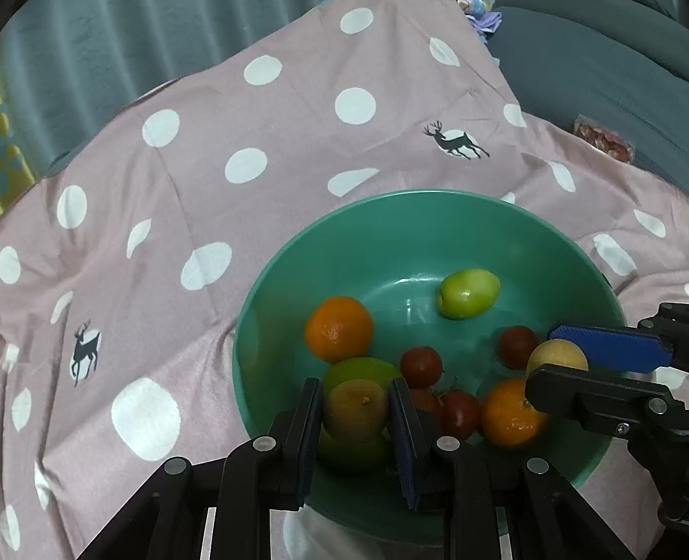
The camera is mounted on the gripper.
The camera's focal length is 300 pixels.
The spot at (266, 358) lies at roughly 6.3 in from the camera.
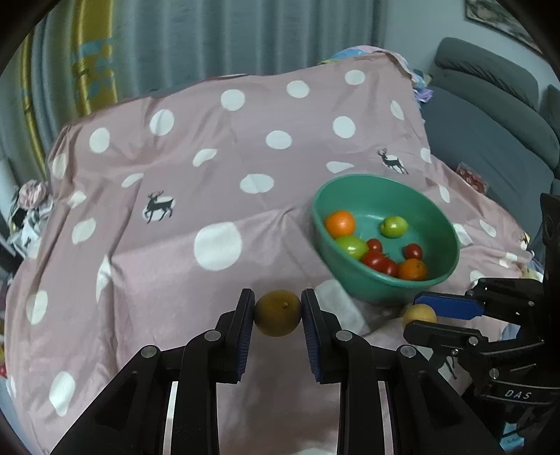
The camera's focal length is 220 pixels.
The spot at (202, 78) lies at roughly 27.4 in from the camera.
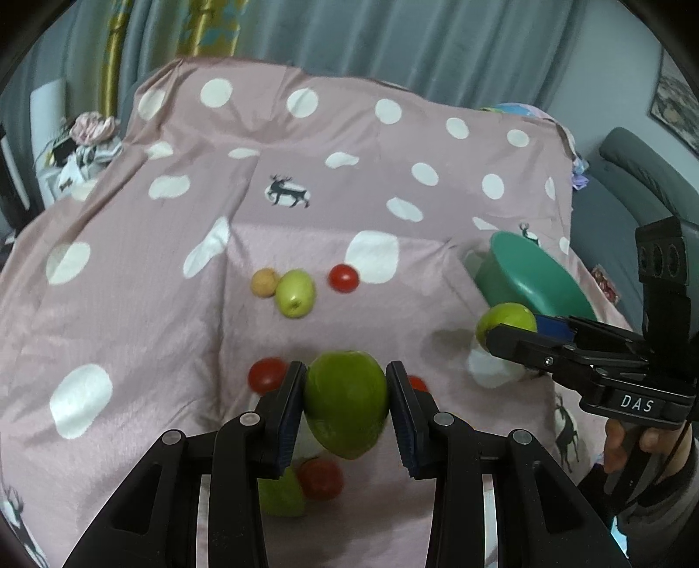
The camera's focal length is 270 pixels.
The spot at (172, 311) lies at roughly 7.9 in from the camera.
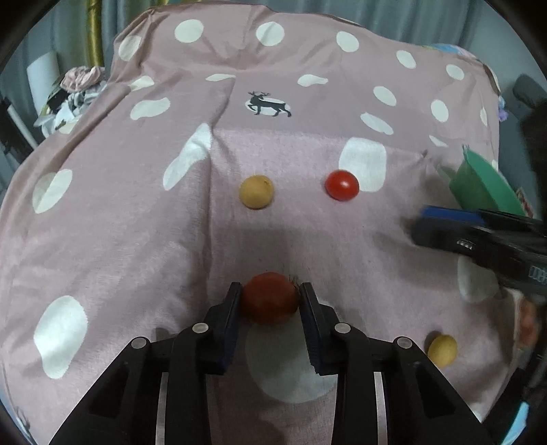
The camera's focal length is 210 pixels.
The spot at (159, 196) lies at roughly 6.4 in from the camera.
